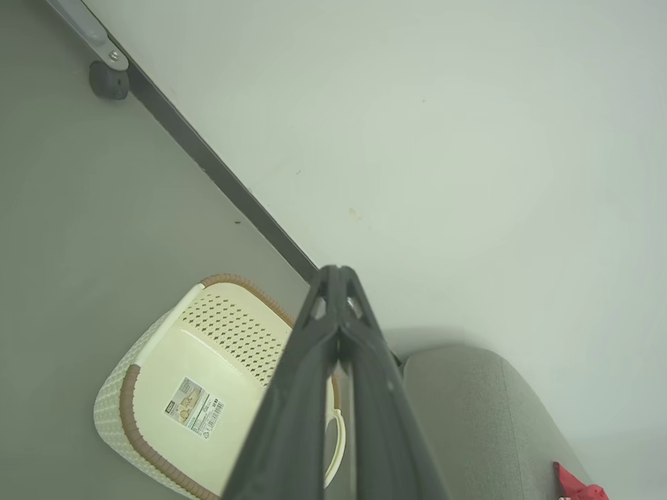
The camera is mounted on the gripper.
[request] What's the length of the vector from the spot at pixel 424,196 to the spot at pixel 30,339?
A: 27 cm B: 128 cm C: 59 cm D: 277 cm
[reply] C
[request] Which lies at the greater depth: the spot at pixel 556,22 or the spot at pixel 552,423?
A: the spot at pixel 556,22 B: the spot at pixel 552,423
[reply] B
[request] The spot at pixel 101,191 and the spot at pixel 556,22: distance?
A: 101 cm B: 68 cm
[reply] B
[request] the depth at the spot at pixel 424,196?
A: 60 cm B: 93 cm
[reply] A
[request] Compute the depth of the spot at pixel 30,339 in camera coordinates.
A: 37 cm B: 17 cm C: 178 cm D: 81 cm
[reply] A
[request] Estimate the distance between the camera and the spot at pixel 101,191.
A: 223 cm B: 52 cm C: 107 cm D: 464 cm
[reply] B
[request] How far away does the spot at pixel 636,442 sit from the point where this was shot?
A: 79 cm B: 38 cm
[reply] A
